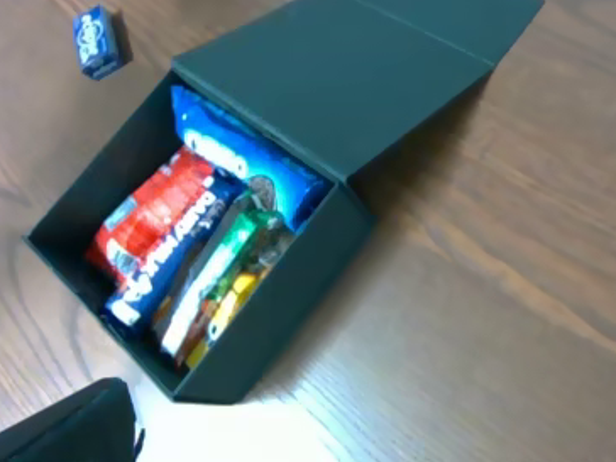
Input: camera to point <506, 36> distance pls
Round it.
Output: 45 cm.
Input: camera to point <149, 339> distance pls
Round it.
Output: 42 cm.
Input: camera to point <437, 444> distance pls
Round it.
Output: 37 cm.
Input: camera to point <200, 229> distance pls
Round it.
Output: 41 cm.
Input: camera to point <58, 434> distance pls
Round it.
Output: 9 cm.
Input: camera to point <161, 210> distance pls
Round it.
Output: 45 cm.
